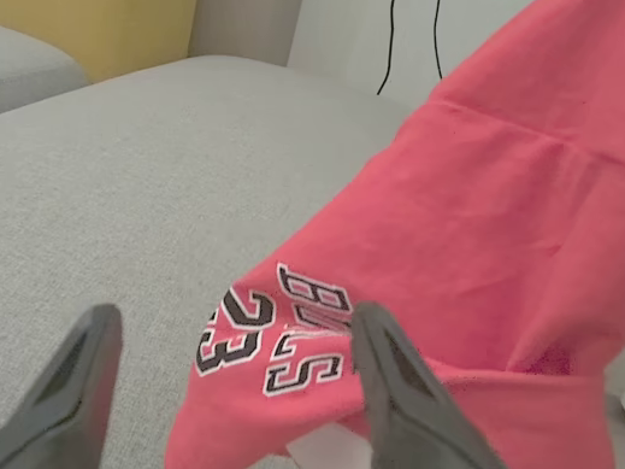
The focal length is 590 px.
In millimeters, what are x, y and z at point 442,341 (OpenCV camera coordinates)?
(33, 28, 157)

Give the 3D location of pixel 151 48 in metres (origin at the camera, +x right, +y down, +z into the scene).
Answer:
(-0.314, -0.361, 1.125)

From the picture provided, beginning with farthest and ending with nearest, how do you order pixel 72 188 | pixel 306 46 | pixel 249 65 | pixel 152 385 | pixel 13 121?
pixel 306 46, pixel 249 65, pixel 13 121, pixel 72 188, pixel 152 385

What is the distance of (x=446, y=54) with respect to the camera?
134.4cm

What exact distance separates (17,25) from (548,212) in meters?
1.169

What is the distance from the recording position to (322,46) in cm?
140.8

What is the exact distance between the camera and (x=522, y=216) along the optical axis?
161mm

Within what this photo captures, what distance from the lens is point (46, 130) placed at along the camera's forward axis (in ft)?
1.912

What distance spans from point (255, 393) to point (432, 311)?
2.09 inches

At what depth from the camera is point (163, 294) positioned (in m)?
0.387

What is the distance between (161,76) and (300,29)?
59.9 centimetres

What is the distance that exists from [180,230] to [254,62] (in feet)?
2.643

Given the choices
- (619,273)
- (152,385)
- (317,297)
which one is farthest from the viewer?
(152,385)

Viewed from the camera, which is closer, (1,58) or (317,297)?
(317,297)

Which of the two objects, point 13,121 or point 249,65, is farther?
point 249,65

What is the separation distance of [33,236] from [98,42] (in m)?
0.762

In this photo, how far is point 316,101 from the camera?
0.993 m

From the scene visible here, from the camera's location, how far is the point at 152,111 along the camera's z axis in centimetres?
70.8

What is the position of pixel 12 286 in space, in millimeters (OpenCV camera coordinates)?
(-192, 33, 359)

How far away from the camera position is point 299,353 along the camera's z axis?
166mm

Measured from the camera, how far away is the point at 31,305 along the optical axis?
350 mm
